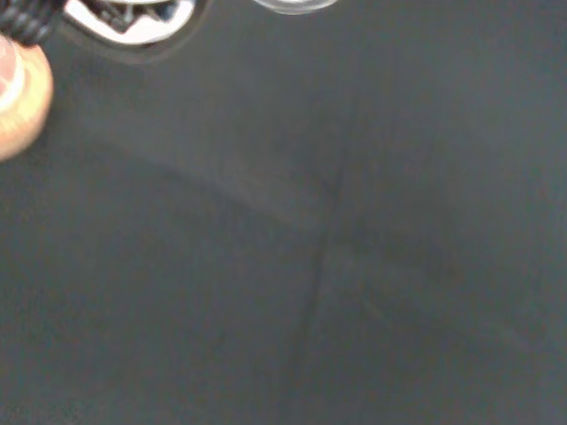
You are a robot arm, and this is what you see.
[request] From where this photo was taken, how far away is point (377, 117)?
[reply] The distance from the camera to point (377, 117) is 17.6 inches.
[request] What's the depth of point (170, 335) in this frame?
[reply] From the viewpoint of this photo, point (170, 335) is 12.9 inches away.
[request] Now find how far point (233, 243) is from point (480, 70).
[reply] The Euclidean distance from point (480, 70) to point (233, 243) measures 12.1 inches.
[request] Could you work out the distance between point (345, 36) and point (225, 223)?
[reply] The estimated distance from point (225, 223) to point (345, 36) is 7.7 inches.
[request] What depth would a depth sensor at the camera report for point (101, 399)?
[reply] Measured from the camera, point (101, 399) is 11.8 inches away.
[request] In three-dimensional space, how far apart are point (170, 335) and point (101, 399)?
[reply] Going straight from point (170, 335) to point (101, 399) covers 1.9 inches.
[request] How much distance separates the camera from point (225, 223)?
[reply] The depth at point (225, 223) is 14.2 inches.
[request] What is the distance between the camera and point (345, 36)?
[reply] Judging by eye, point (345, 36) is 17.8 inches from the camera.
